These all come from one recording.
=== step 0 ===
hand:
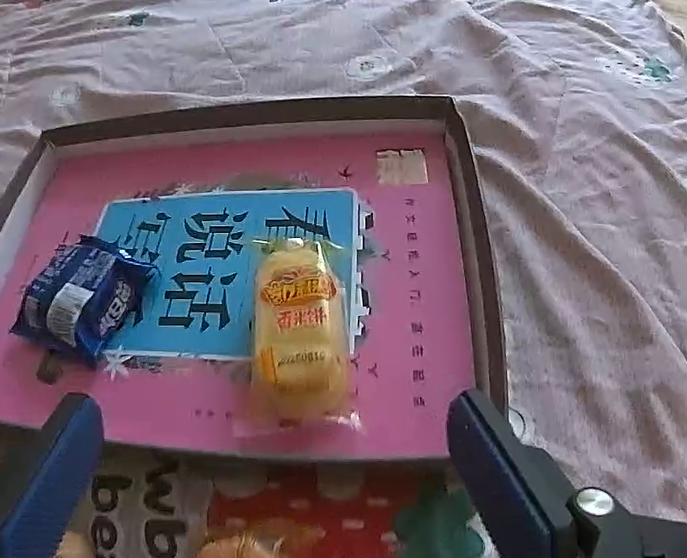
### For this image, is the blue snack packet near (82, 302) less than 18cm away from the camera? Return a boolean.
False

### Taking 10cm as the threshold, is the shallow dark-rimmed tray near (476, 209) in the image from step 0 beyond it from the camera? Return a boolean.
True

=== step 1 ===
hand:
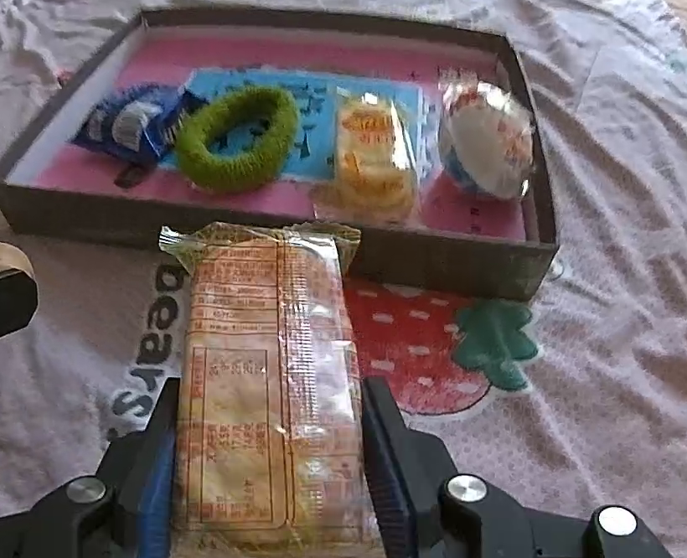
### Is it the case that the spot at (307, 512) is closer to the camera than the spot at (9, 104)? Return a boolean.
True

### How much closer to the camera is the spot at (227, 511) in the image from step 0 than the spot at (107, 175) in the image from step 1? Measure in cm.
7.1

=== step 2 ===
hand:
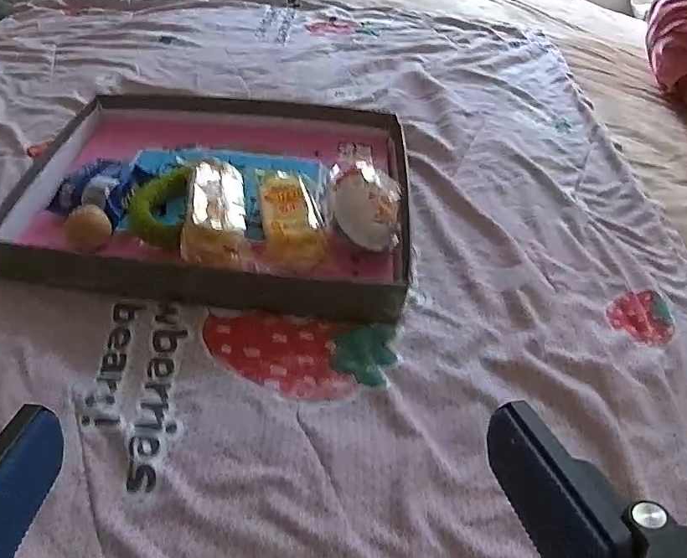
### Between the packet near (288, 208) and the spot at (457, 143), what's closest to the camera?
packet near (288, 208)

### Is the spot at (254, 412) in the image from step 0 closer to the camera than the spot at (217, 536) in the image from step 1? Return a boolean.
False

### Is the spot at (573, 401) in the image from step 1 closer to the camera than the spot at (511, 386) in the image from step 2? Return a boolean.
True

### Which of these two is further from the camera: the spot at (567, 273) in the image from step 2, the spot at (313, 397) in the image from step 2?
spot at (567, 273) in the image from step 2

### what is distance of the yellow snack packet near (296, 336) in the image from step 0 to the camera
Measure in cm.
22.2

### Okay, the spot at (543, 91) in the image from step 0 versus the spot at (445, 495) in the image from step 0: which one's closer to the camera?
spot at (445, 495) in the image from step 0

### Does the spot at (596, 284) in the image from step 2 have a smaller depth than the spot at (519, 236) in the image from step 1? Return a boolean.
False

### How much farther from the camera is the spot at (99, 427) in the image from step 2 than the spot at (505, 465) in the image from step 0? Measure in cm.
15.1

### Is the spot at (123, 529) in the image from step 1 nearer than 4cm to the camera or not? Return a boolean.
False

